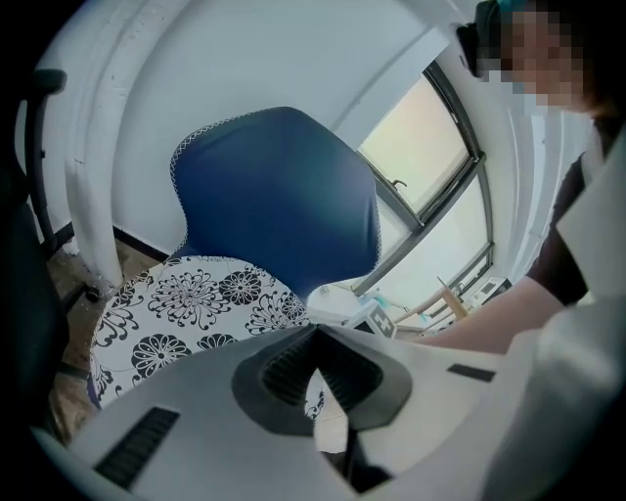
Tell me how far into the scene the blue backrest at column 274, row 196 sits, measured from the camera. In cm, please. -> 27.5
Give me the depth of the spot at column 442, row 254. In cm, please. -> 121.8
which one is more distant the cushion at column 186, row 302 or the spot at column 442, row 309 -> spot at column 442, row 309
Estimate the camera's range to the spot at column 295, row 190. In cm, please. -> 27.9
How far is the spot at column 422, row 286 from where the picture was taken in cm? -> 151.5
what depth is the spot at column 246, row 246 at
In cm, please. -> 32.2
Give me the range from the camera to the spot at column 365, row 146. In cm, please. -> 69.5
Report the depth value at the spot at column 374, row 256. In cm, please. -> 32.7
